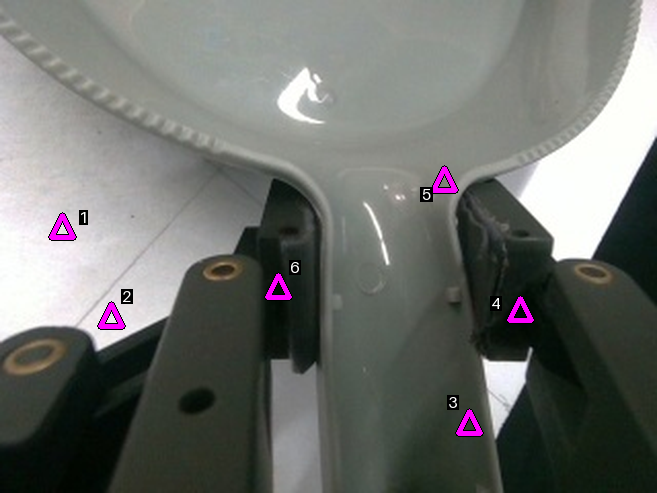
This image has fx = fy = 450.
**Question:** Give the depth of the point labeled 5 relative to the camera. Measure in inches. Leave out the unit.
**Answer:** 3.7

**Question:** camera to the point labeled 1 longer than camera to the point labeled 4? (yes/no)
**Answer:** Yes

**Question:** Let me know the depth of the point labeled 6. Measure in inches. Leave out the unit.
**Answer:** 3.1

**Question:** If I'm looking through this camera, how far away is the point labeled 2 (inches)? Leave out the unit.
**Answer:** 4.1

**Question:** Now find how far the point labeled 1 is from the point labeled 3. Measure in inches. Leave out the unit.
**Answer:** 3.8

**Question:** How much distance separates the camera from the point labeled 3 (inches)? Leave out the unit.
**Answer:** 2.9

